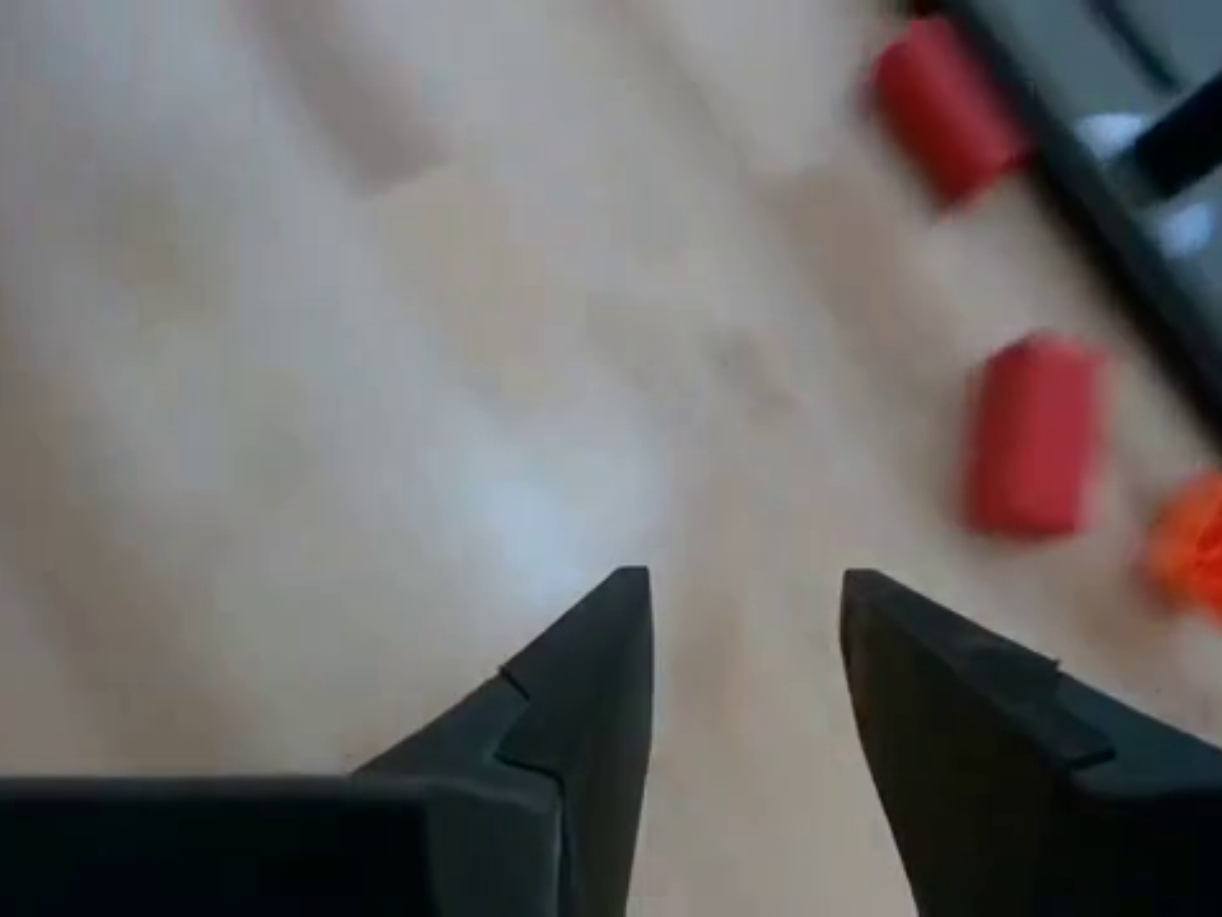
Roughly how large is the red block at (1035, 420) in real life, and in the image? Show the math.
Physical size ≈ 6.9 cm
Edges: (1020, 537), (1046, 335)
Size in pixels = √((1046 - 1020)² + (537 - 335)²) = 204 px
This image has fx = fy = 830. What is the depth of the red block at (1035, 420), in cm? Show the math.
Depth = focal length · physical size / size in pixels = 830 · 6.9 / 204 = 28.1 cm
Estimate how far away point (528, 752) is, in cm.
6.2
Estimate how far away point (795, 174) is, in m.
0.295
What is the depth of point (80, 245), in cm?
24.0
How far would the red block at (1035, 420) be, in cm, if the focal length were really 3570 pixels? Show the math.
Depth = focal length · physical size / size in pixels = 3570 · 6.9 / 204 = 120.8 cm
